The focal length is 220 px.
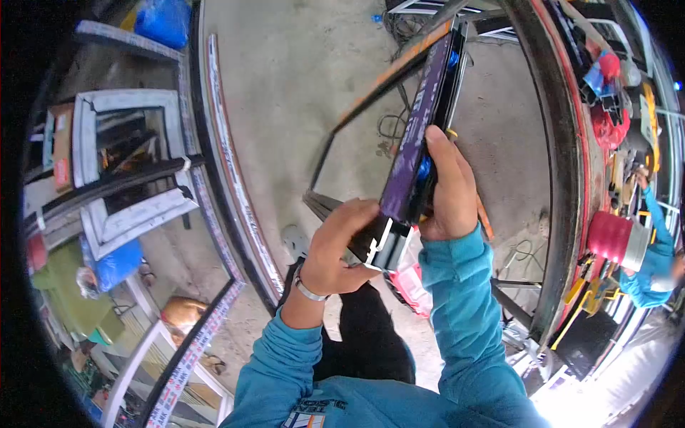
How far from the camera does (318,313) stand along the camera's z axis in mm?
281

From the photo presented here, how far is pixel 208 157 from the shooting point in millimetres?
784

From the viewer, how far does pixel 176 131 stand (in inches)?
24.38

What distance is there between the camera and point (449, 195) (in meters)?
0.188

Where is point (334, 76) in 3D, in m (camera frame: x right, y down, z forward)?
(-0.123, -0.590, 0.833)

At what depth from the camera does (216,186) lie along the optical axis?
2.666 feet

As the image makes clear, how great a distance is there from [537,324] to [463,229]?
68.9 cm

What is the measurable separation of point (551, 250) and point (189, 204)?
1.250 m

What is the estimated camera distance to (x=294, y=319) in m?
0.256

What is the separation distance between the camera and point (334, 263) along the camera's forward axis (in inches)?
9.20

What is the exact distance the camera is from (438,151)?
186 millimetres

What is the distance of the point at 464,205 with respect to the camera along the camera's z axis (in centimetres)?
19.0

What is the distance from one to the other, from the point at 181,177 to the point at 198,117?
0.290 metres

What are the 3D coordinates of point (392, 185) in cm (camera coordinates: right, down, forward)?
(3.0, -2.5, 22.1)

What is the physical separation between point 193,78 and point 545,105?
132.3 cm

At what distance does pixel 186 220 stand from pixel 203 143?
1.208ft

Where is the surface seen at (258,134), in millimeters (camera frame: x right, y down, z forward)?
(-445, -324, 827)
